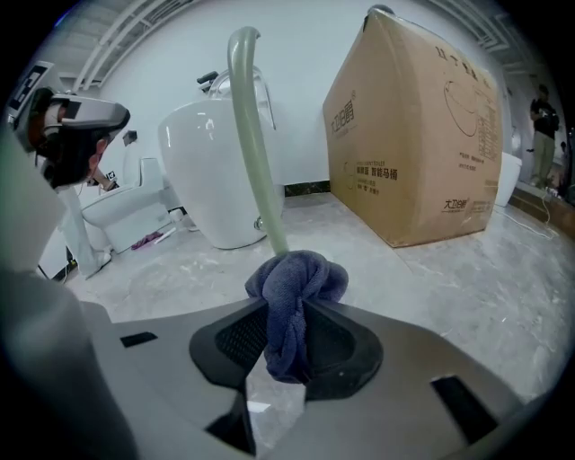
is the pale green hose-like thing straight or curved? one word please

curved

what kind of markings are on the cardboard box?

it has dark printed chinese characters and a line drawing on it.

Do you think pixel [207, 271] or pixel [326, 150] is closer to the camera?

Pixel [207, 271].

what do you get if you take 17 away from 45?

45 minus 17 is 28.

I want to know how far pixel [371, 210] is from the blue cloth located at [291, 297].

Approx. 0.436 m.

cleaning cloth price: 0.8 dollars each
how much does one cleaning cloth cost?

0.8 dollars each

Quick one: how much further out is pixel [371, 210] than pixel [195, 176]?

Approx. 0.123 m.

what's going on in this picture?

a gripper is holding a bunched-up blue cloth in a room with white toilets, a big cardboard box and a shiny grey floor.

I need to know which of the blue cloth located at [291, 297] and pixel [281, 147] is farther from the camera.

Pixel [281, 147].

